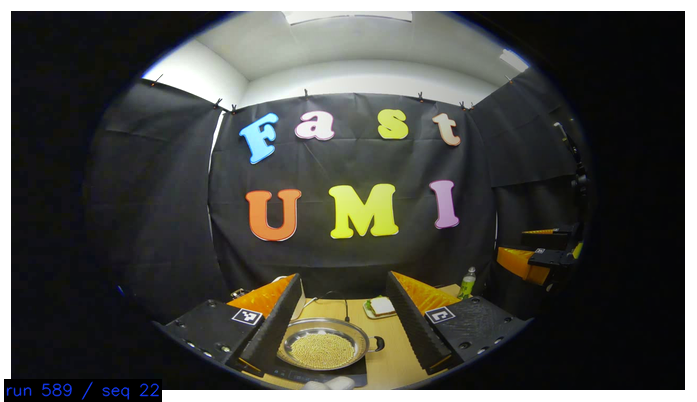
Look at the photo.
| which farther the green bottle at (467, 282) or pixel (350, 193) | pixel (350, 193) |
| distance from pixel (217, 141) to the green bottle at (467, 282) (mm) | 1583 |
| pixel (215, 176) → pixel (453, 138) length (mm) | 1503 |
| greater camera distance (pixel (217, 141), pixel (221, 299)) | pixel (217, 141) |
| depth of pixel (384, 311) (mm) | 518 |
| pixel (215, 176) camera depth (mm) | 763 |
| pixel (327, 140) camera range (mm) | 826 |
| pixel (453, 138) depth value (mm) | 852 |
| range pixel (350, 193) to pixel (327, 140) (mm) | 345 |
